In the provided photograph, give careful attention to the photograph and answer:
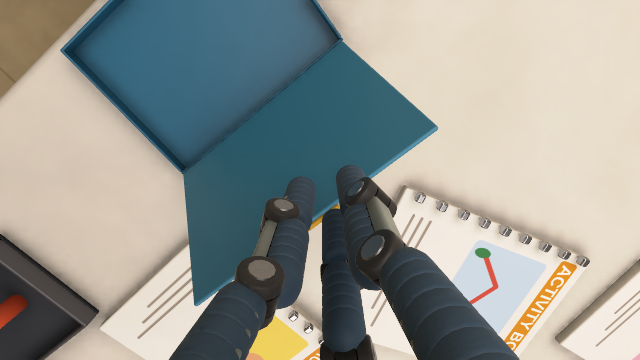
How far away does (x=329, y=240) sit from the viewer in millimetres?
155

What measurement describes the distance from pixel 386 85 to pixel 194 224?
20.4cm

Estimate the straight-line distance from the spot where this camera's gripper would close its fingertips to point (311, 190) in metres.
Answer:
0.013

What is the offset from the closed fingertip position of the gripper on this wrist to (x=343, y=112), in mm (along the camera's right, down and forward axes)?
(14, -67, 92)

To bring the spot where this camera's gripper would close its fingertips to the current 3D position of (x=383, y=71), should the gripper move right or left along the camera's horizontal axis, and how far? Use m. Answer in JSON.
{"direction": "right", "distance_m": 0.062}

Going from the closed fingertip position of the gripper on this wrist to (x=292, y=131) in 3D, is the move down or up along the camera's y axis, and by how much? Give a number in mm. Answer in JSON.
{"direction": "up", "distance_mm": 56}

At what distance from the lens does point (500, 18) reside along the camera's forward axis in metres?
0.329

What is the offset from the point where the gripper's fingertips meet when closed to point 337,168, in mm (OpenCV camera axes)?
(8, -22, 65)

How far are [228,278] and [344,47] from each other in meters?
0.226

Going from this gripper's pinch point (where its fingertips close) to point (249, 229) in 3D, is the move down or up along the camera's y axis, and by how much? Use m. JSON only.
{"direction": "down", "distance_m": 0.025}

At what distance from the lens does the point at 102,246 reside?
393mm

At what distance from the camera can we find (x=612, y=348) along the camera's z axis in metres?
0.460

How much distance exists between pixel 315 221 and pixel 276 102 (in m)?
0.147

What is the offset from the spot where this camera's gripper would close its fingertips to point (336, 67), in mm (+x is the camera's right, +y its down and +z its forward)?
(10, -116, 127)

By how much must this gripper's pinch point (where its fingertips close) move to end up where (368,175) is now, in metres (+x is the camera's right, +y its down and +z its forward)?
(0.027, -0.016, 0.048)

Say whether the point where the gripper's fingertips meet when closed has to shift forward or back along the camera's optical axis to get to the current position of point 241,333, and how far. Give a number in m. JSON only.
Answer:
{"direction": "back", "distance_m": 0.087}

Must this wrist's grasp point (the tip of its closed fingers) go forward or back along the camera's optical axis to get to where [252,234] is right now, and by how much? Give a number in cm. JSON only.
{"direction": "forward", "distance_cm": 7.8}

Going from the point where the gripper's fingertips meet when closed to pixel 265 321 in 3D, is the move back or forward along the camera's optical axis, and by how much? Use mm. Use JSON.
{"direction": "back", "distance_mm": 68}

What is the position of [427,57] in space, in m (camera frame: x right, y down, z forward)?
(0.113, -0.129, 0.338)

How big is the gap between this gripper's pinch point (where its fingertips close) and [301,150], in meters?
0.105
